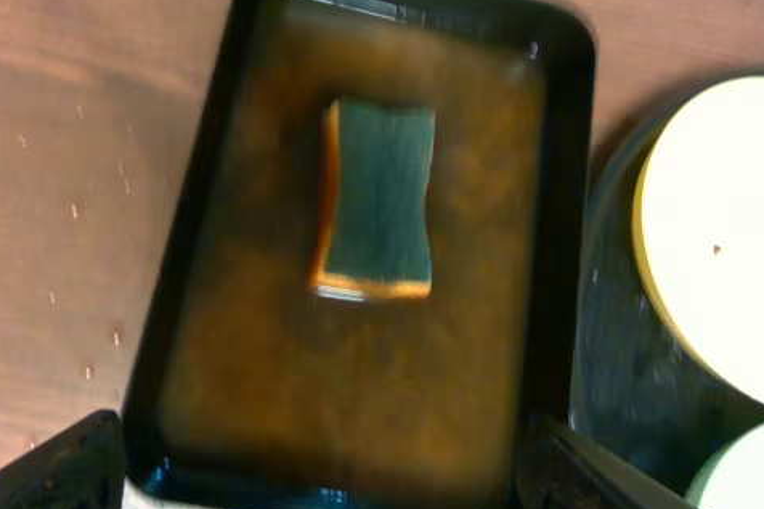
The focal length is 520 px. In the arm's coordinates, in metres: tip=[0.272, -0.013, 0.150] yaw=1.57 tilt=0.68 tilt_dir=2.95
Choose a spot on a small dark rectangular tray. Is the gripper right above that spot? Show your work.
Small dark rectangular tray: pixel (483, 15)
Where the gripper would land: (268, 394)
Gap right in the image ≈ 0.108 m
Gap up in the image ≈ 0.200 m
Image right, in the arm's axes = (cos(yaw), sin(yaw)) = (cos(1.57), sin(1.57)) = (0.001, 1.000)
Image up, in the arm's axes = (-sin(yaw), cos(yaw)) = (-1.000, 0.001)
Move = gap right × image right + gap up × image up = 0.108 × (0.001, 1.000) + 0.200 × (-1.000, 0.001) = (-0.200, 0.108) m
Goal = tip + move = (0.272, -0.013) + (-0.200, 0.108) = (0.072, 0.095) m
Distance to move = √((-0.200)² + 0.108²) = 0.227 m
Lined up (within 0.02 m)? 0.227 ≥ 0.02, so no
